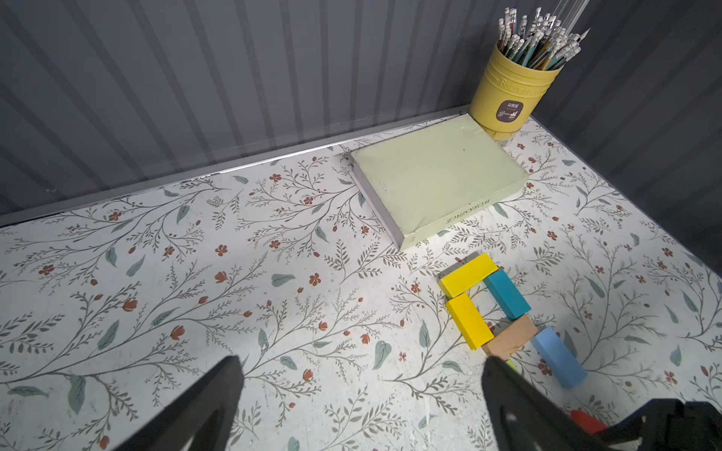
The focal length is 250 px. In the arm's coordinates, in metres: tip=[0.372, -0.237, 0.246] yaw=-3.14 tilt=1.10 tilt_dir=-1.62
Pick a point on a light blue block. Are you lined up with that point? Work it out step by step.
Light blue block: at (568, 370)
Spot straight below the gripper: (340, 402)
Error right in the picture ≈ 0.273 m
Error up in the picture ≈ 0.030 m
Picture right, in the arm's axes = (cos(yaw), sin(yaw)) = (cos(-3.14), sin(-3.14)) = (-1.000, -0.002)
Picture up, in the arm's axes = (-sin(yaw), cos(yaw)) = (0.002, -1.000)
Move = error right * picture right + error up * picture up = 0.273 * (-1.000, -0.002) + 0.030 * (0.002, -1.000) = (-0.273, -0.031) m
Target = tip + move = (0.372, -0.237) + (-0.273, -0.031) = (0.099, -0.268) m
Length of the move = sqrt((-0.273)^2 + (-0.031)^2) = 0.275 m
Lined up (within 0.02 m)? 0.275 >= 0.02, so no
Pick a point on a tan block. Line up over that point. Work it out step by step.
Tan block: at (520, 332)
Spot straight below the gripper: (340, 402)
Error right in the picture ≈ 0.227 m
Error up in the picture ≈ 0.069 m
Picture right, in the arm's axes = (cos(yaw), sin(yaw)) = (cos(-3.14), sin(-3.14)) = (-1.000, -0.002)
Picture up, in the arm's axes = (-sin(yaw), cos(yaw)) = (0.002, -1.000)
Move = error right * picture right + error up * picture up = 0.227 * (-1.000, -0.002) + 0.069 * (0.002, -1.000) = (-0.227, -0.069) m
Target = tip + move = (0.372, -0.237) + (-0.227, -0.069) = (0.145, -0.306) m
Length of the move = sqrt((-0.227)^2 + (-0.069)^2) = 0.237 m
Lined up to begin with (within 0.02 m)? 0.237 >= 0.02, so no
